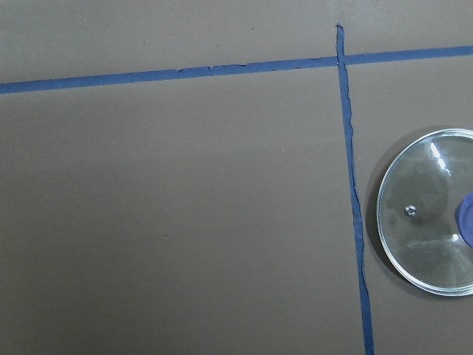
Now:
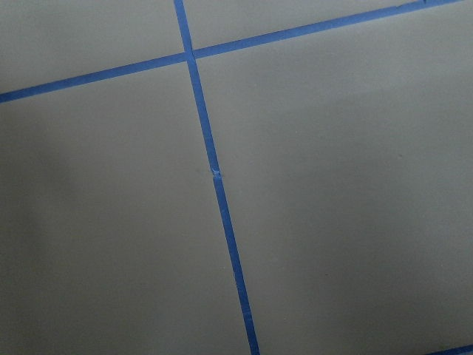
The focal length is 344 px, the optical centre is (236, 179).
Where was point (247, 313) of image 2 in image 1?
out of view
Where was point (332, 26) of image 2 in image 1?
[101, 82]
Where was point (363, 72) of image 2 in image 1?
[132, 138]
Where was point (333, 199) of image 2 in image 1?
[84, 279]
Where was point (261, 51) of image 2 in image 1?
[16, 100]
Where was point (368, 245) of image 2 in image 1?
[120, 337]
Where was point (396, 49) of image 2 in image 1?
[172, 116]
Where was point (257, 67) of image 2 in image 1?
[9, 118]
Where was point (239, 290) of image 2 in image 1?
out of view
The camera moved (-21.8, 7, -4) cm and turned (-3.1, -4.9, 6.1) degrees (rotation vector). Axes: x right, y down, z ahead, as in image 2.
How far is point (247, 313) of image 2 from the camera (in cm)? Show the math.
Match in image 1: out of view, so can't triangulate
Depth by eye ~ 39.6 cm
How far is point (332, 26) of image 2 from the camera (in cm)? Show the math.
Match in image 1: (101, 82)
Lens distortion: small
Corrected for the turn = (101, 82) rotated by (3.1, 4.9, -6.1) degrees = (122, 78)
Parallax in x = 122 - 332 = -210 px
Pixels from centre = 122 - 236 = -114 px
Depth = (focal length * move right - pixels from centre * move ahead) / parallax = (344 * (-21.8) - (-114) * (-4)) / (-210) = (-7499.2 - 456) / (-210) = -7955.2 / (-210) = 37.9 cm
